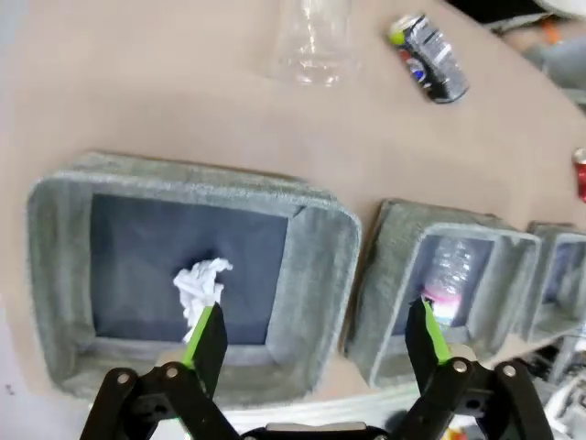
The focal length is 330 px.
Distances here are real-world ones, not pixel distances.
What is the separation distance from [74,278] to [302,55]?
331 millimetres

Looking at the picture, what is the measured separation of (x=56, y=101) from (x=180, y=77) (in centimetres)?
13.0

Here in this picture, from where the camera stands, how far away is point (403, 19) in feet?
1.055

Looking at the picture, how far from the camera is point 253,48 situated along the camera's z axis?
0.298 metres

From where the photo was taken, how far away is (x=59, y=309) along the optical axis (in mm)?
275

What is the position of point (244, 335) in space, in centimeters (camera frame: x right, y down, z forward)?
(-5.9, 13.0, 37.2)

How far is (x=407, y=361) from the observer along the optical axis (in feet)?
1.439

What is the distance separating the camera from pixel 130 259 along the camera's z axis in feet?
1.010

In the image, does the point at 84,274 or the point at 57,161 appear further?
the point at 84,274

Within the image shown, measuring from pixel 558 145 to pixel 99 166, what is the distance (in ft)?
2.428

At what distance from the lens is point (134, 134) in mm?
284

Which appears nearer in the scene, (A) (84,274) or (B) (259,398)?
(A) (84,274)

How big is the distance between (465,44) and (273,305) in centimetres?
43.4

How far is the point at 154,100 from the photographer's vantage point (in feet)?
0.925

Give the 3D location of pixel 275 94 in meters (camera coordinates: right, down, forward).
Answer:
(-0.021, -0.131, 0.318)

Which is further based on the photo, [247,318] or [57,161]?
[247,318]

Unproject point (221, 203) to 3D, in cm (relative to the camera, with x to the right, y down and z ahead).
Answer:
(-7.3, -2.0, 32.0)

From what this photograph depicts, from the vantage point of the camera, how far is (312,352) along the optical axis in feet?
1.133

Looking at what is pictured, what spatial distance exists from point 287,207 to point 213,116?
119mm

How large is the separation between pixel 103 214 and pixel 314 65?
0.860 feet

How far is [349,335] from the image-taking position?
1.361 feet
